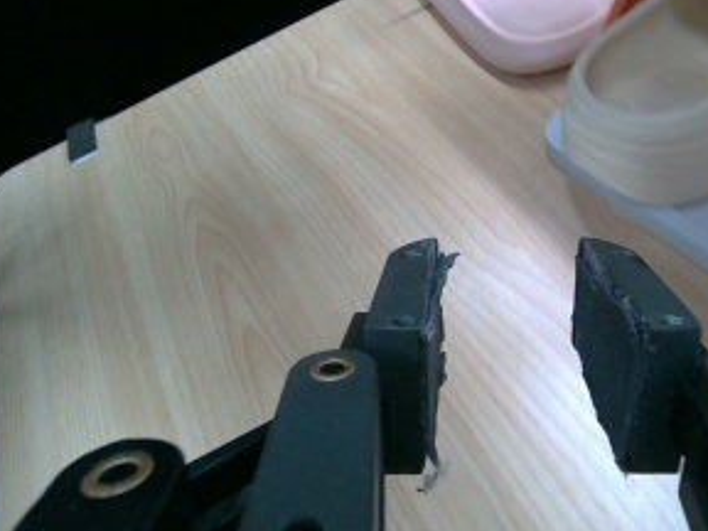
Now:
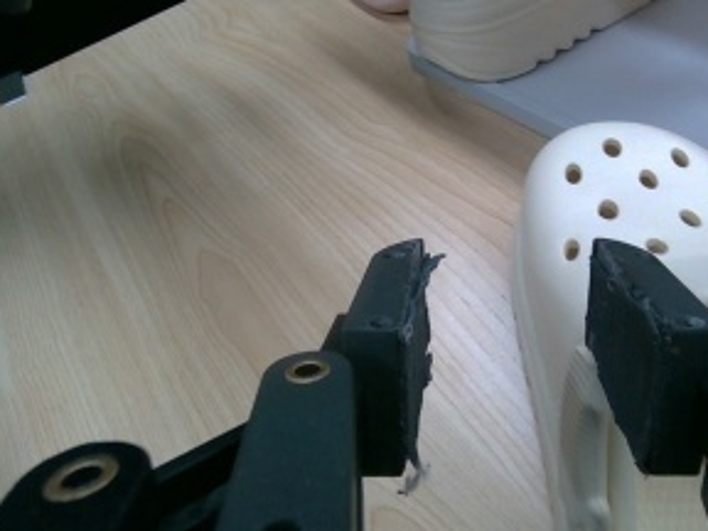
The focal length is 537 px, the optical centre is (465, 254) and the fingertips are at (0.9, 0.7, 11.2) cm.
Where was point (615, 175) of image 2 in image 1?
out of view
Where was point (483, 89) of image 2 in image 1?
[655, 217]
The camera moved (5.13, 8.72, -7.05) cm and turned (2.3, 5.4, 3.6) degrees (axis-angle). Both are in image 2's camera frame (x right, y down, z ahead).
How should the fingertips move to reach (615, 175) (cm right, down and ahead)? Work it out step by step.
Match in image 1: out of view, so can't triangulate
Depth by eye ~ 18.7 cm
Right of the camera = (x - centre x) * depth / focal length = (615 - 465) * 18.7 / 537 = 5.2 cm
Down from the camera = (y - centre y) * depth / focal length = (175 - 254) * 18.7 / 537 = -2.8 cm
From the fingertips = (right, down, depth) - fingertips = (5.2, -2.8, 18.7) - (0.9, 0.7, 11.2) = (4.3, -3.5, 7.5) cm
Would the fingertips close on that exact spot? no
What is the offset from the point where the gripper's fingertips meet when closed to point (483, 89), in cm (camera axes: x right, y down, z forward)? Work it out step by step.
Match in image 1: (655, 217)
Lens distortion: small
Without the rotation = (655, 217) rotated by (-2.3, -5.4, -3.6) degrees = (597, 229)
Parallax in y = 229 - 89 = 140 px
Pixels from centre = 229 - 254 = -25 px
Depth = (focal length * move down - pixels from centre * move ahead) / parallax = (537 * 8.72 - (-25) * (-7.05)) / 140 = (4682.64 - 176.25) / 140 = 4506.39 / 140 = 32.2 cm
Right of the camera = (x - centre x) * depth / focal length = (483 - 465) * 32.2 / 537 = 1.1 cm
Down from the camera = (y - centre y) * depth / focal length = (89 - 254) * 32.2 / 537 = -9.9 cm
From the fingertips = (right, down, depth) - fingertips = (1.1, -9.9, 32.2) - (0.9, 0.7, 11.2) = (0.2, -10.6, 21.0) cm
Would the fingertips close on that exact spot? no
